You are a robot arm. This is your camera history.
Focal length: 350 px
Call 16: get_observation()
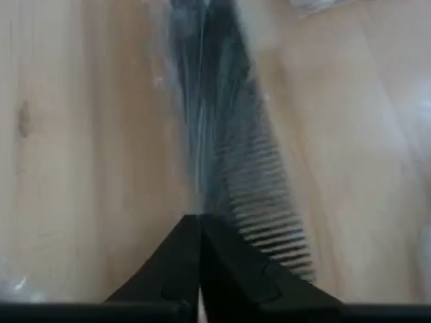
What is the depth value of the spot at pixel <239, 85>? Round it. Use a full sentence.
The estimated depth of the spot at pixel <239, 85> from the camera is 6 in.
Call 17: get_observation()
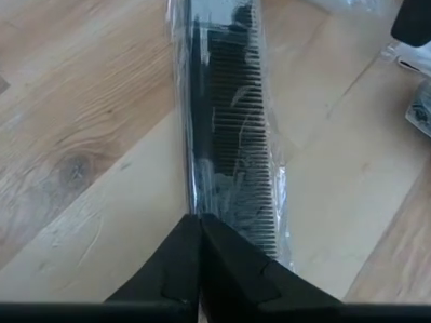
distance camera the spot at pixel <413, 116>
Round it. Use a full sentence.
The spot at pixel <413, 116> appears at a camera distance of 5 in.
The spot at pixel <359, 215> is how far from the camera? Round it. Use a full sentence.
The estimated depth of the spot at pixel <359, 215> from the camera is 5 in.
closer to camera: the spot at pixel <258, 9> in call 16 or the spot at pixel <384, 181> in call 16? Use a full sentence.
Looking at the spot at pixel <258, 9> in call 16 and the spot at pixel <384, 181> in call 16, the camera sits closer to the spot at pixel <384, 181> in call 16.
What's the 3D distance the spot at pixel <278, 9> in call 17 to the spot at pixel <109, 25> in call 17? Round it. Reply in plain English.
Straight-line distance, the spot at pixel <278, 9> in call 17 to the spot at pixel <109, 25> in call 17: 2 in.
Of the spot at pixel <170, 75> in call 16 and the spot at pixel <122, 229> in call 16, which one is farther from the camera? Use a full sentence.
Between the spot at pixel <122, 229> in call 16 and the spot at pixel <170, 75> in call 16, the one lying at greater depth is the spot at pixel <170, 75> in call 16.
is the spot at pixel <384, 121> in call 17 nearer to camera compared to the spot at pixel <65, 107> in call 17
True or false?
false
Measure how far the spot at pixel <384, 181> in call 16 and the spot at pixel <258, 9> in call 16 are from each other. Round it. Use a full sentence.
The distance from the spot at pixel <384, 181> in call 16 to the spot at pixel <258, 9> in call 16 is 4 in.
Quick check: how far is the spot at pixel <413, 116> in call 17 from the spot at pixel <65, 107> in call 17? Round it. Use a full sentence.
A straight line from the spot at pixel <413, 116> in call 17 to the spot at pixel <65, 107> in call 17 would be 5 in long.
